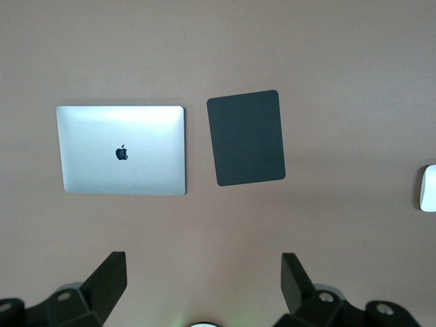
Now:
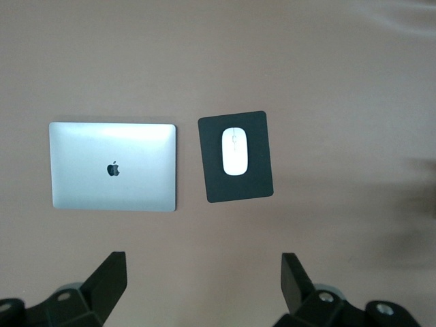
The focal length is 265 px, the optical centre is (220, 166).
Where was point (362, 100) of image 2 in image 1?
[383, 76]
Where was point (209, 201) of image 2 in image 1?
[219, 184]
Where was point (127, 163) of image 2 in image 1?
[135, 146]
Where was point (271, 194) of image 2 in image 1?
[283, 177]
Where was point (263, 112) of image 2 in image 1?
[276, 91]
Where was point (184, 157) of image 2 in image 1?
[193, 140]
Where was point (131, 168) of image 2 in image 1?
[139, 152]
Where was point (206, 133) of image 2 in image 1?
[216, 114]
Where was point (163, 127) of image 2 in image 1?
[170, 109]
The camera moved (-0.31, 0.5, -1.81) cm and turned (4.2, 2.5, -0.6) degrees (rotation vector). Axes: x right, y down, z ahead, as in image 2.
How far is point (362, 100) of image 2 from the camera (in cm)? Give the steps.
Same point in image 1: (383, 76)
Lens distortion: small
With the camera's turn undone = (383, 76) rotated by (-4.2, -2.5, 0.6) degrees = (365, 101)
Parallax in x = 365 - 362 = 3 px, too small to triangulate
Depth by eye ≈ 62.4 cm
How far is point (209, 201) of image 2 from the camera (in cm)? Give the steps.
Same point in image 1: (219, 184)
Lens distortion: small
With the camera's turn undone = (219, 184) rotated by (-4.2, -2.5, 0.6) degrees = (207, 204)
Parallax in y = 204 - 201 = 3 px, too small to triangulate
Depth by eye ≈ 65.0 cm
